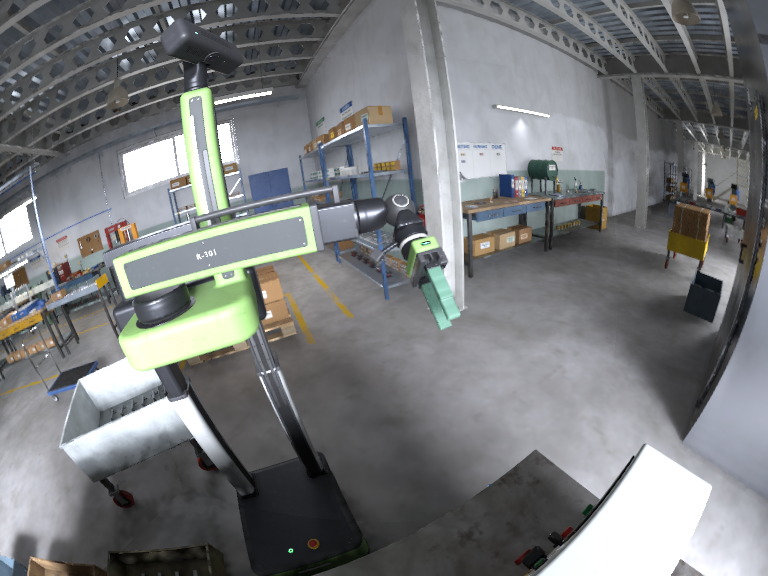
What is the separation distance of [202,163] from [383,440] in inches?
65.57

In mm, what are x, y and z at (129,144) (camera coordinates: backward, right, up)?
(-4460, -5815, 3279)

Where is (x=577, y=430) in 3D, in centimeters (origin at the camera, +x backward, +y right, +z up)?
(-139.7, 117.6, -86.6)

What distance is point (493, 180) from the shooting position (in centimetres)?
419.7

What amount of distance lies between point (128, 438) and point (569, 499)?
1880mm

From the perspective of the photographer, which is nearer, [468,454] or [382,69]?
[468,454]

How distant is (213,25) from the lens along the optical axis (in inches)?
88.57

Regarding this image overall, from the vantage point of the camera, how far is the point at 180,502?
45.20 inches

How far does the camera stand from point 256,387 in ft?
7.150

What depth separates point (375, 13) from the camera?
254.8 cm

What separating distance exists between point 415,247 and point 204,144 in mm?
528

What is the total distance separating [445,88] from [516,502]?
2794 millimetres

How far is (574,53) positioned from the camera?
3784mm

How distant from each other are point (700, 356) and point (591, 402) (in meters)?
1.430

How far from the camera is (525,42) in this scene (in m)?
3.626

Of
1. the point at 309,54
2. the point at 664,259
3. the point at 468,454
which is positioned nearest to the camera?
the point at 468,454

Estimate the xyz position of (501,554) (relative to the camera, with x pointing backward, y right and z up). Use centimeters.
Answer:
(-38.0, 22.8, -51.7)

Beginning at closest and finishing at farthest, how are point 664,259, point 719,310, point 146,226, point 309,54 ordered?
point 719,310 → point 664,259 → point 309,54 → point 146,226

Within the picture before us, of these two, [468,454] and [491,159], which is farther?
[491,159]

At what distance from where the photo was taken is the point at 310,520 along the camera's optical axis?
0.937m

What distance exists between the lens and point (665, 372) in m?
1.538

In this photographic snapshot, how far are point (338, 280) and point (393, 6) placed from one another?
11.965 feet

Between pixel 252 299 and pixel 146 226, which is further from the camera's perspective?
pixel 146 226
